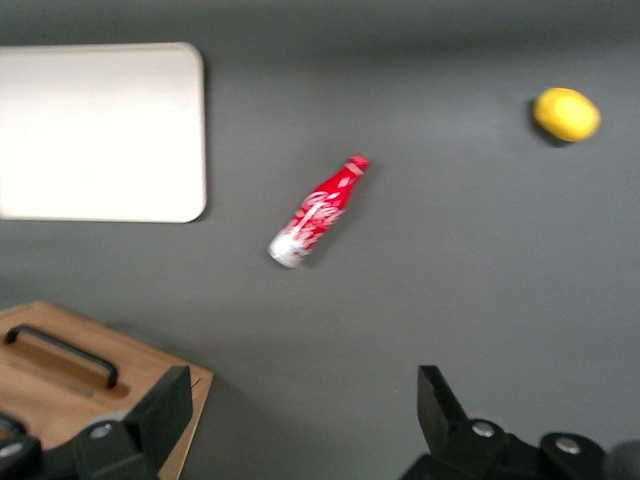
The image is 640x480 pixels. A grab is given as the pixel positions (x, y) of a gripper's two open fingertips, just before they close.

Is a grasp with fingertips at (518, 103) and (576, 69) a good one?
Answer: No

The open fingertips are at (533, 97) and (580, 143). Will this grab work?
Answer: Yes

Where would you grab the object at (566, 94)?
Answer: [[532, 132], [591, 100]]

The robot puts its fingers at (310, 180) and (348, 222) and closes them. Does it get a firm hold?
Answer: Yes

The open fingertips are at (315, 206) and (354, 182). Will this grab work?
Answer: No

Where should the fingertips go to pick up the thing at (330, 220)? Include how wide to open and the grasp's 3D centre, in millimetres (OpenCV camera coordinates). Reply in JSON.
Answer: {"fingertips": [[301, 194], [340, 226]], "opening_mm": 73, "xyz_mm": [-5, -44, 563]}

